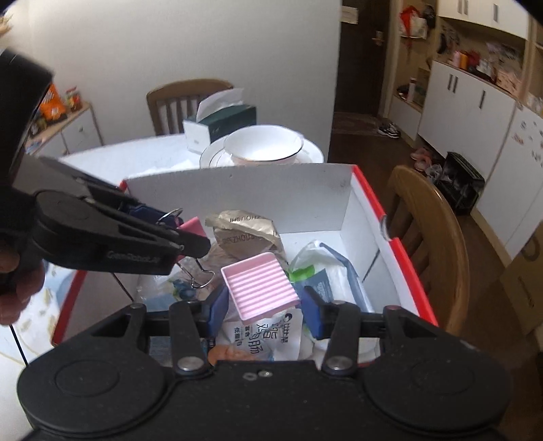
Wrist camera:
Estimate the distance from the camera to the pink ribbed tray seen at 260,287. 15.5cm
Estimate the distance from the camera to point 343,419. 3.8cm
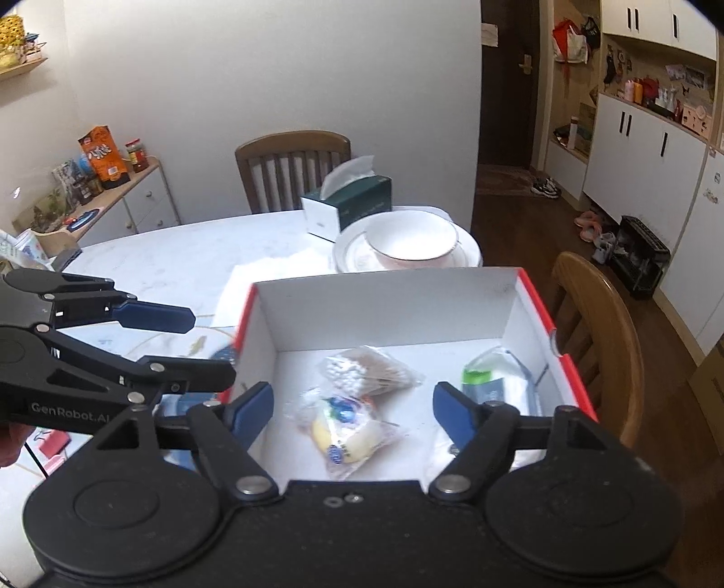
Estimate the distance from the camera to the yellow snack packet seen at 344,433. 27.3cm
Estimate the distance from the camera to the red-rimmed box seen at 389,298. 34.4cm
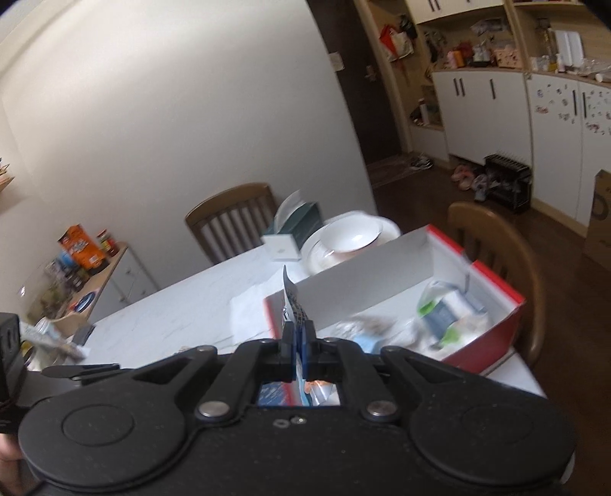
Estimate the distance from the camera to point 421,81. 221.5cm
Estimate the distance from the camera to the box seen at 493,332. 24.0cm
